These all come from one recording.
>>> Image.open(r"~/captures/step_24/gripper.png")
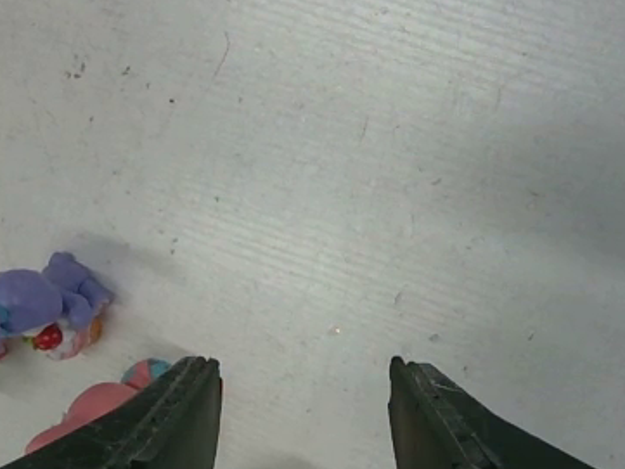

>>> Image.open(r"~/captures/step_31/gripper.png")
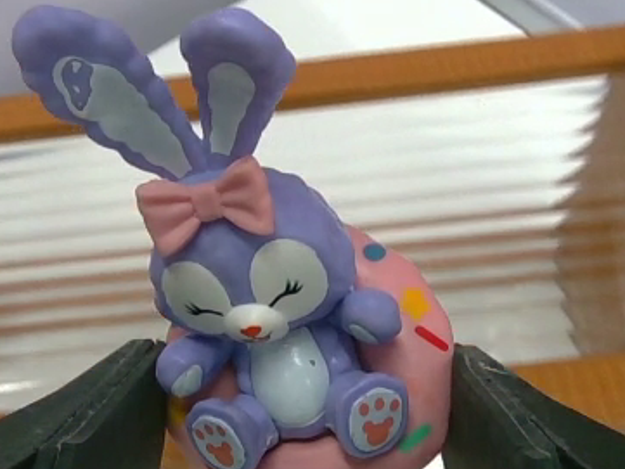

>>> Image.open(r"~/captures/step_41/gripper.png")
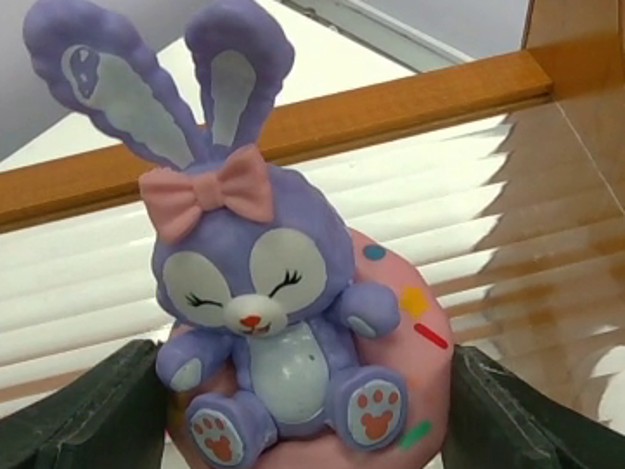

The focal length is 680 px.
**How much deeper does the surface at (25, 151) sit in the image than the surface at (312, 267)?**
32.7 cm

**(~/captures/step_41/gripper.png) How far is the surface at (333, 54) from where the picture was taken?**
47.4 cm

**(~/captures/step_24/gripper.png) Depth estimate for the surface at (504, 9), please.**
25.6 cm

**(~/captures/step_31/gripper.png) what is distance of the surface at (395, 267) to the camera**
13.7 cm

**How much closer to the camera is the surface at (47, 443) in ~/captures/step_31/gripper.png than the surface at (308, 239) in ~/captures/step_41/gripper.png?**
2.8 cm

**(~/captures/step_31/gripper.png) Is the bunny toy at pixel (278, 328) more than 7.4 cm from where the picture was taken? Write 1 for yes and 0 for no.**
1

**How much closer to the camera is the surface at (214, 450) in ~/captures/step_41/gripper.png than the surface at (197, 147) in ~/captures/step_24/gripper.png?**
18.0 cm

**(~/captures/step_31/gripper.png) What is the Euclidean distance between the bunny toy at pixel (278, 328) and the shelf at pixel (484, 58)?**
16.6 cm

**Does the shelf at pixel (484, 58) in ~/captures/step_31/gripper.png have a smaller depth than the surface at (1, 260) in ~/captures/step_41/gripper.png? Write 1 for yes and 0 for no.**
0

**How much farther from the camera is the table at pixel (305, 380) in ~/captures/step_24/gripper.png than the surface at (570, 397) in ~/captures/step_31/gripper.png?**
12.2 cm

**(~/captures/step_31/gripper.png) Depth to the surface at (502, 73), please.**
24.5 cm

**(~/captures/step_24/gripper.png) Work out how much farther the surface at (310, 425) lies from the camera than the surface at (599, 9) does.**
6.1 cm

